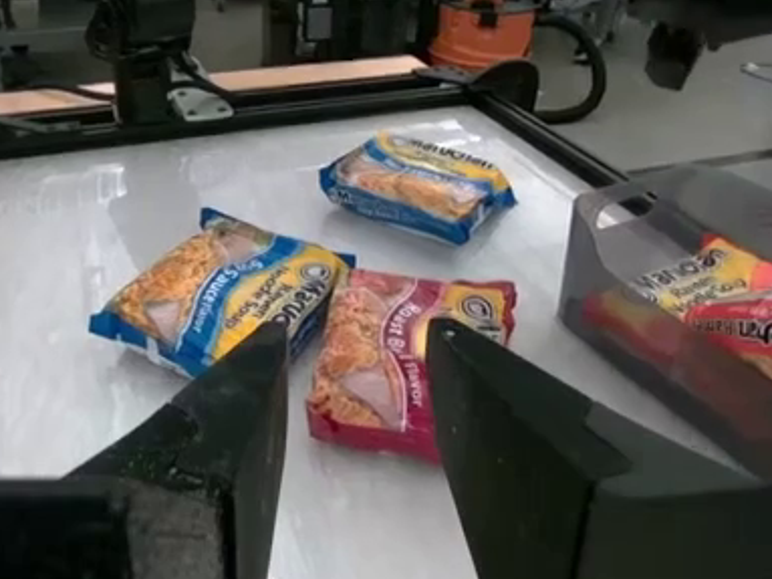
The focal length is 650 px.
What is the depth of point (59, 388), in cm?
36.1
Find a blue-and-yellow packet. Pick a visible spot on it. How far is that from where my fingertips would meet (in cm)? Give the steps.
Where the fingertips would meet: pixel (355, 344), depth ≈ 10.9 cm
Blue-and-yellow packet: pixel (406, 180), depth ≈ 51.3 cm
Ahead = object depth - fingertip depth = 51.3 - 10.9 = 40.4 cm
Right of the fingertips ≈ 7.9 cm
Down from the fingertips ≈ -6.0 cm
Total distance = √(ahead² + right² + down²) = √(40.4² + 7.9² + (-6.0)²) = 41.6 cm
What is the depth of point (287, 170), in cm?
58.8
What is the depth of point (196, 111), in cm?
64.8
